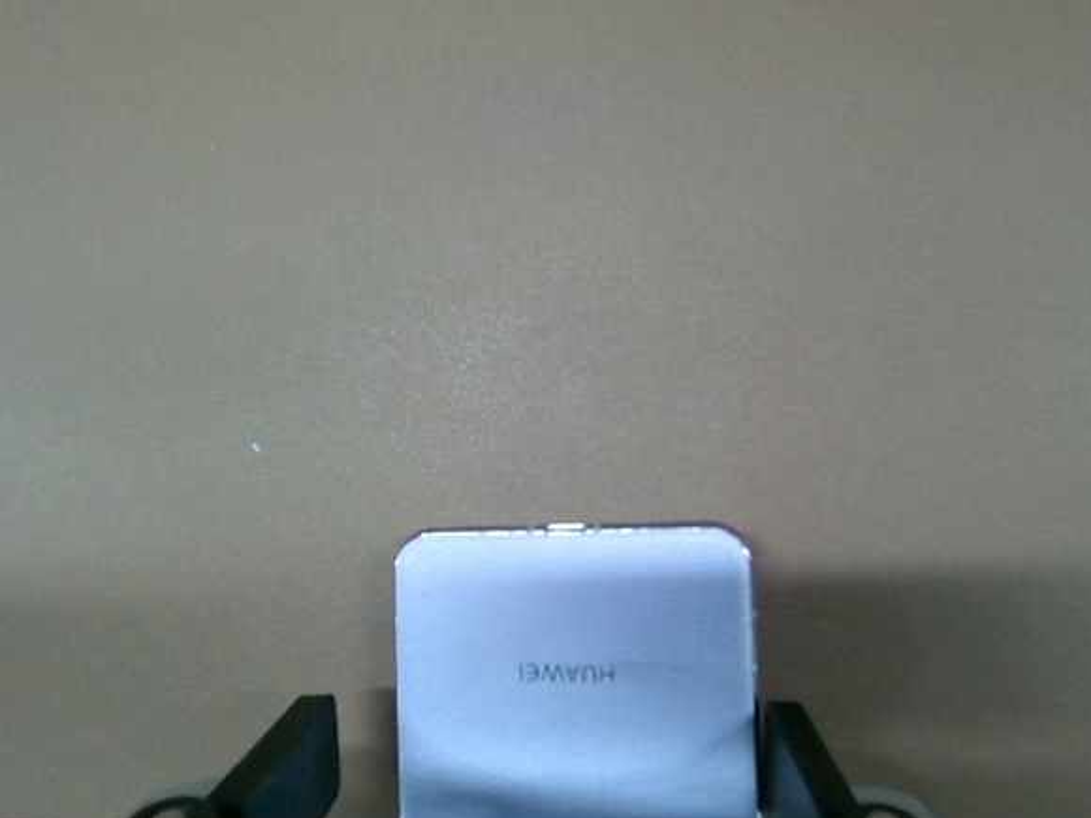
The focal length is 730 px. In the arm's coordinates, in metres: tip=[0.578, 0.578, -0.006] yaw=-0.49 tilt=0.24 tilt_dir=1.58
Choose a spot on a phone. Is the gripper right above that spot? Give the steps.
Phone: at (574, 698)
Where the gripper would land: (558, 719)
Gap right in the image ~ 0.006 m
Gap up in the image ~ 0.009 m
Image right, in the arm's axes = (cos(yaw), sin(yaw)) = (cos(-0.49), sin(-0.49)) = (0.882, -0.471)
Image up, in the arm's axes = (-sin(yaw), cos(yaw)) = (0.471, 0.882)
Move = gap right * image right + gap up * image up = 0.006 * (0.882, -0.471) + 0.009 * (0.471, 0.882) = (0.010, 0.005) m
Target = tip + move = (0.578, 0.578) + (0.010, 0.005) = (0.588, 0.583) m
Length of the move = sqrt(0.010**2 + 0.005**2) = 0.011 m
Lined up (within 0.02 m)? 0.011 < 0.02, so yes
